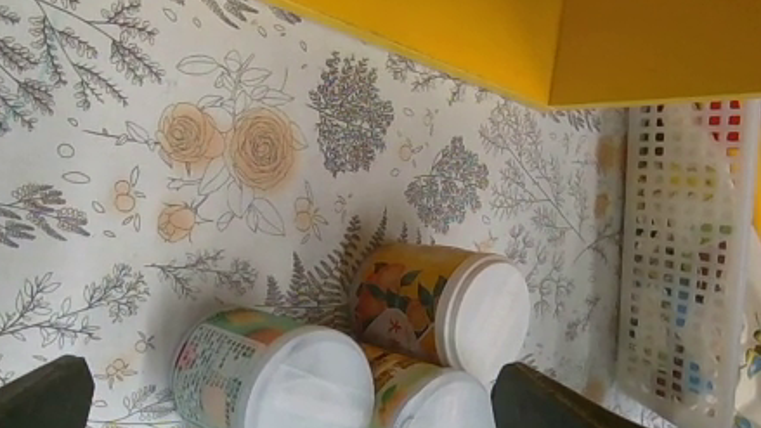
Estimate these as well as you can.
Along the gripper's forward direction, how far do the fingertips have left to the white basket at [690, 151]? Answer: That'd be 29.7 centimetres.
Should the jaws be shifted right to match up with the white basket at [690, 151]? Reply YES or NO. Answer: YES
